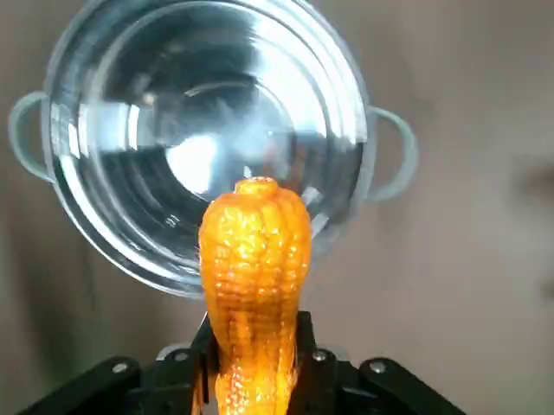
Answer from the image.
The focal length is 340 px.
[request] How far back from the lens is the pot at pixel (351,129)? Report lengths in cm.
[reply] 27.2 cm
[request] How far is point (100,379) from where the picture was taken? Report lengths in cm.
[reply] 9.6 cm
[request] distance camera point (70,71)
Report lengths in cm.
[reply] 26.5 cm
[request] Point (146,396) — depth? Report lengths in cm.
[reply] 8.4 cm
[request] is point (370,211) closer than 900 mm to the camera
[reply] Yes
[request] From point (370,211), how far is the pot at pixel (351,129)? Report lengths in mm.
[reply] 143 mm
